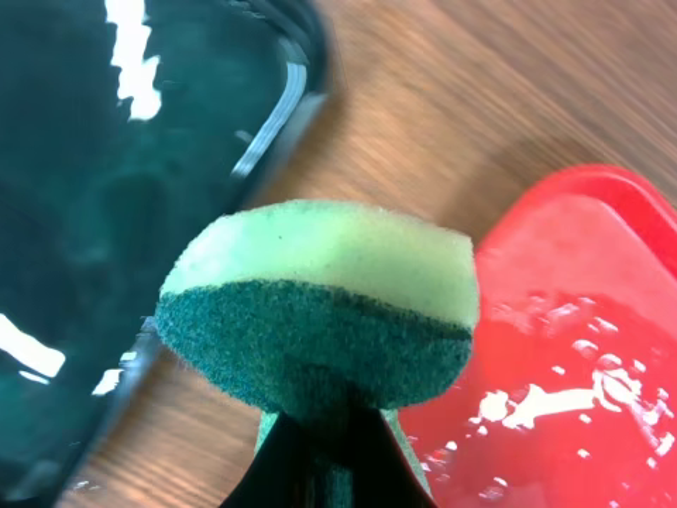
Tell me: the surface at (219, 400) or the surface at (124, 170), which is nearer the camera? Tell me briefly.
The surface at (124, 170) is closest.

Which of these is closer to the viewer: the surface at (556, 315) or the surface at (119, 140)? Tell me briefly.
Pretty sure it's the surface at (119, 140).

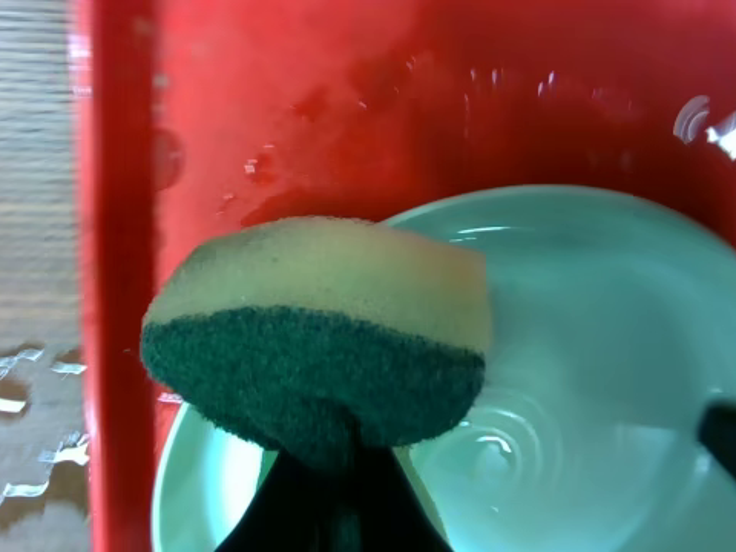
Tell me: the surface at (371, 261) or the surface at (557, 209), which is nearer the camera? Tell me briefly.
The surface at (371, 261) is closest.

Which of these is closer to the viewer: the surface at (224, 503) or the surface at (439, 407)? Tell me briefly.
Pretty sure it's the surface at (439, 407).

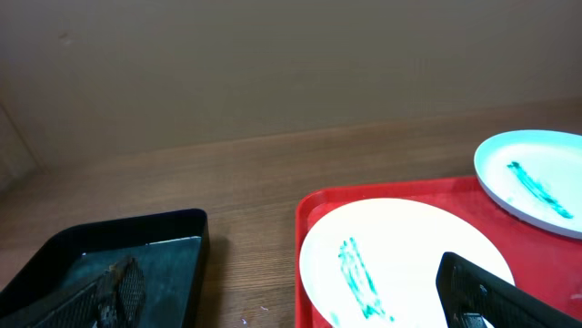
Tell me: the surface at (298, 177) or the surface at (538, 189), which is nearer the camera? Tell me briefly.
The surface at (538, 189) is closest.

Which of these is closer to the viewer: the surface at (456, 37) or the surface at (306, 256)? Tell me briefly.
Pretty sure it's the surface at (306, 256).

